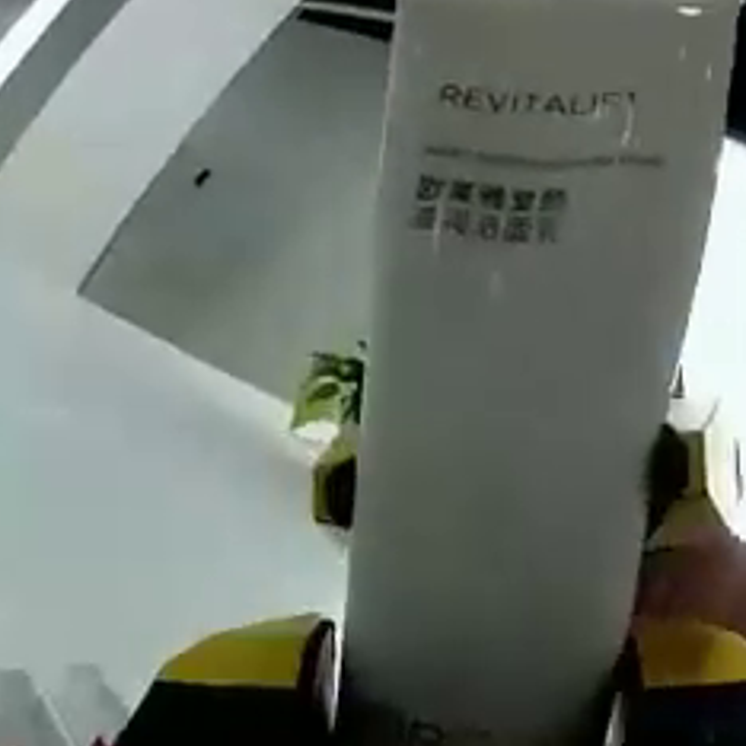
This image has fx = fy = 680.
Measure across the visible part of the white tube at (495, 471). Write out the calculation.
True size ≈ 3.6 cm
Endpoints: (361, 455), (639, 490)
Apparent size = √((639 − 361)² + (490 − 455)²) = 280 px
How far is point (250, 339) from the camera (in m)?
3.05
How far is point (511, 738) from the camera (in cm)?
8.3
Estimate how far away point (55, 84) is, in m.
2.22
